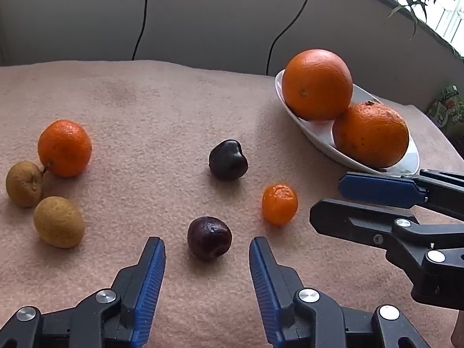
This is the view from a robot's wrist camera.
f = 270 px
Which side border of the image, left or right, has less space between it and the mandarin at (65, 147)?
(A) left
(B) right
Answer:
A
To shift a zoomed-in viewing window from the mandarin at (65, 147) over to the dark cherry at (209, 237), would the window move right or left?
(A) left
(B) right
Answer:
B
